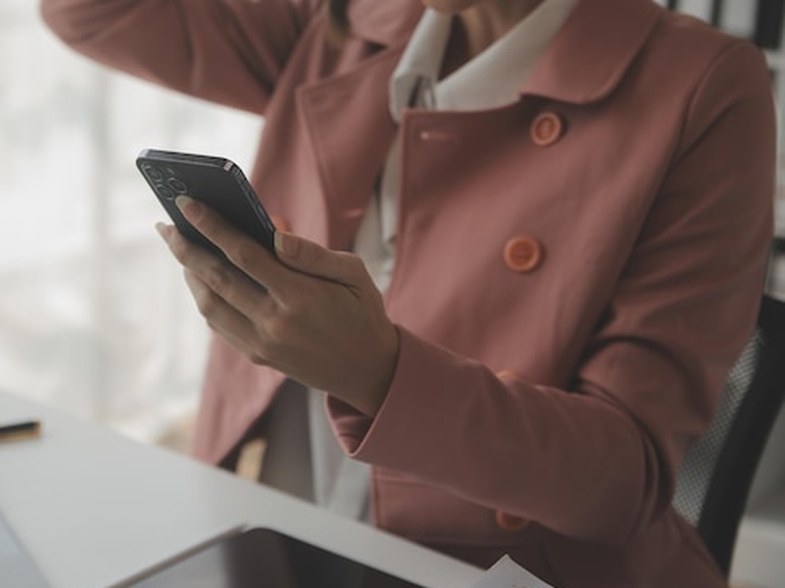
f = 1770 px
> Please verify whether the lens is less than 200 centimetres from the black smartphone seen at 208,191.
yes
